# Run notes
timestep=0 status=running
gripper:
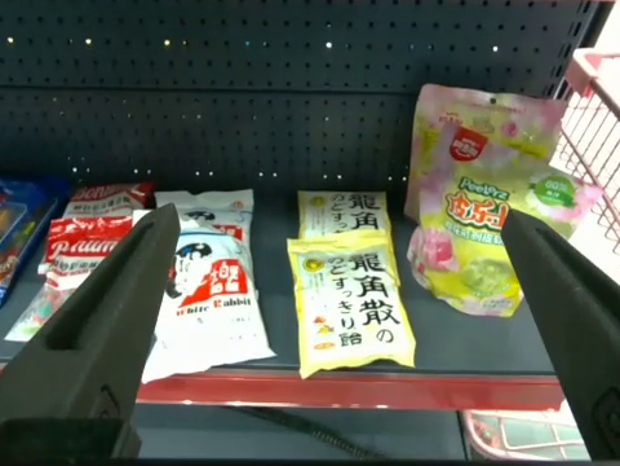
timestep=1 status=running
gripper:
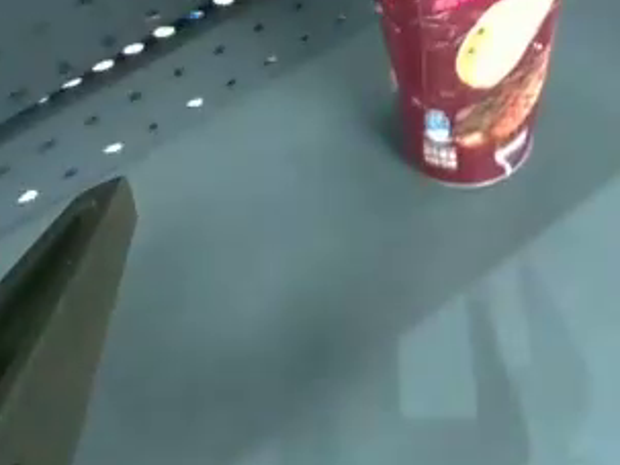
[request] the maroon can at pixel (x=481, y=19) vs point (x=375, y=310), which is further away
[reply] Point (x=375, y=310).
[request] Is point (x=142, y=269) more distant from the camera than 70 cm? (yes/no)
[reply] No.
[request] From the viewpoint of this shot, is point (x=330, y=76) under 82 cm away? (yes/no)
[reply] Yes.
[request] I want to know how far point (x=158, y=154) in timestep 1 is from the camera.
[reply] Approximately 37.2 cm.
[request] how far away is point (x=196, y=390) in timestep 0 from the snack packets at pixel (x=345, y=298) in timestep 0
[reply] Approximately 18.4 cm.
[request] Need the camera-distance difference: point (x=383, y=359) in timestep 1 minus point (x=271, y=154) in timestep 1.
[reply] Approximately -7.0 cm.
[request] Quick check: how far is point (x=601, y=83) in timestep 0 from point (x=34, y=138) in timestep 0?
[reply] Approximately 70.3 cm.
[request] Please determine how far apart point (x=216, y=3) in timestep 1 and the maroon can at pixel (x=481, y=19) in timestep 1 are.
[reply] Approximately 15.0 cm.
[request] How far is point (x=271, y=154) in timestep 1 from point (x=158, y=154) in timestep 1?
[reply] Approximately 6.3 cm.
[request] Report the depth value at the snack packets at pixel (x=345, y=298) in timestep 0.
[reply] Approximately 47.3 cm.
